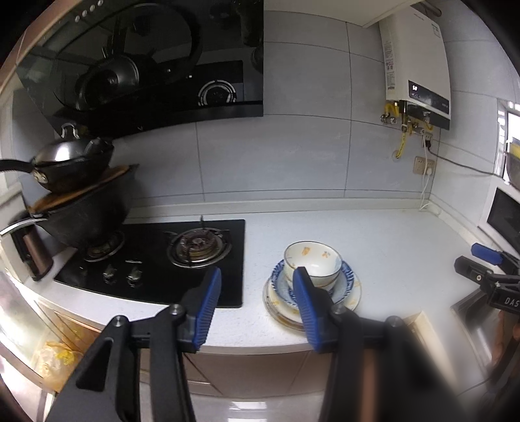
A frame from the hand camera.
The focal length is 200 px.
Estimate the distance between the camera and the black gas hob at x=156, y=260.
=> About 524 mm from the camera.
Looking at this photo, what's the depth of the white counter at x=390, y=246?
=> Roughly 552 mm.
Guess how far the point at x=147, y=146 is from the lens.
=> About 643 mm.
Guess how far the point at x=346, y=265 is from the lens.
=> It's 375 mm away.
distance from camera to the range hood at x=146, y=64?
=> About 482 mm.
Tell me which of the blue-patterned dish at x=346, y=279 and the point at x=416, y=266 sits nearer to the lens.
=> The blue-patterned dish at x=346, y=279, it seems.
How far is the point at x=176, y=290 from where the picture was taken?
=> It's 426 mm away.
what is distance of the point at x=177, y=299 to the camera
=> About 400 mm.
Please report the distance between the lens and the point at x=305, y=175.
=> The depth is 730 mm.
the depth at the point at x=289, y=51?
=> The point at x=289, y=51 sits about 504 mm away.
